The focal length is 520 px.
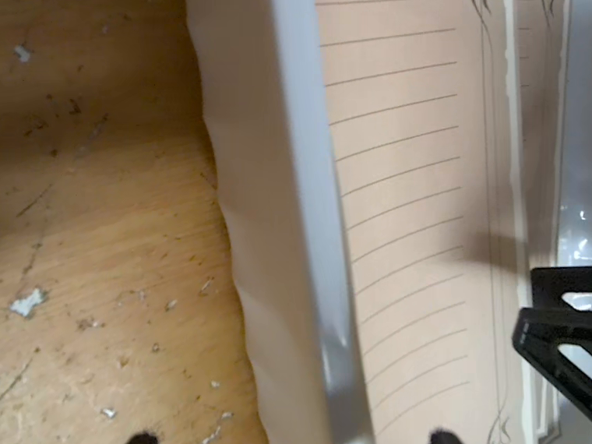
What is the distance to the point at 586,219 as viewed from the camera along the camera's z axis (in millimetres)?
273

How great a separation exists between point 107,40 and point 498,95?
166 millimetres

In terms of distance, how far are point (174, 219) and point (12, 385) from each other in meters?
0.06

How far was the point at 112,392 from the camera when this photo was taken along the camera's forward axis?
15.1cm

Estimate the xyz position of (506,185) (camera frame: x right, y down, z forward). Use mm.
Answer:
(96, -17, 241)

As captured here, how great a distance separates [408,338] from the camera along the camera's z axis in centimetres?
21.9

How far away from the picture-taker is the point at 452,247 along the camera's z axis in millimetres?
225

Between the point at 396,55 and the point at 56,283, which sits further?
the point at 396,55

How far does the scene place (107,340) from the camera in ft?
0.48

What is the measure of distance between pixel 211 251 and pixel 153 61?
0.06m

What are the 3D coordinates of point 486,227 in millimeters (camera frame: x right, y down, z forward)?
(85, 1, 237)

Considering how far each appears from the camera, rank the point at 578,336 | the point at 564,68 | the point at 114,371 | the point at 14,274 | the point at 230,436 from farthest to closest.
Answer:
1. the point at 564,68
2. the point at 578,336
3. the point at 230,436
4. the point at 114,371
5. the point at 14,274

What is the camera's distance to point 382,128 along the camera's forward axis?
7.31 inches

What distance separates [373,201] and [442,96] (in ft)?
0.16

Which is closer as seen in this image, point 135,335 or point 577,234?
point 135,335

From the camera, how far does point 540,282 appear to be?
0.772ft

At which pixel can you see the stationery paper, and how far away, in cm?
(398, 172), 19.6 cm

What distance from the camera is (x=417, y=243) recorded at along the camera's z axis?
211mm
